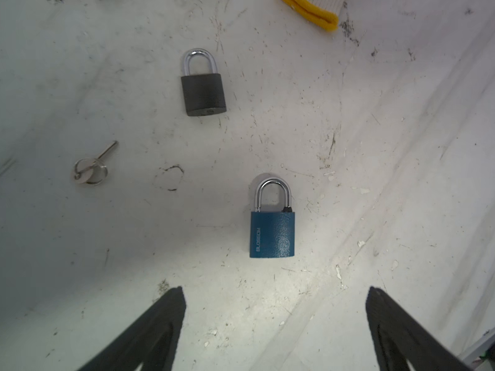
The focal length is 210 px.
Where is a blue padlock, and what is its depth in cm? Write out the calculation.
Pixel: (272, 234)
Opposite edges: (250, 217), (295, 218)
Size in the image = √((295 − 250)² + (218 − 217)²) = 45 px
Real size ≈ 3.6 cm
Depth = focal length × real size ÷ size in the image = 210 × 3.6 ÷ 45 = 16.8 cm
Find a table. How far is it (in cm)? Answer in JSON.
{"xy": [403, 160], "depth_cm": 21.1}
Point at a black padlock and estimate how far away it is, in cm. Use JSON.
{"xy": [204, 93], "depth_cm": 16.9}
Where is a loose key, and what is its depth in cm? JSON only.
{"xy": [90, 168], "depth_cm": 16.0}
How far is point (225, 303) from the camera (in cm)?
17.3
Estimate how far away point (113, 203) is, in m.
0.16
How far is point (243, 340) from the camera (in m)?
0.17
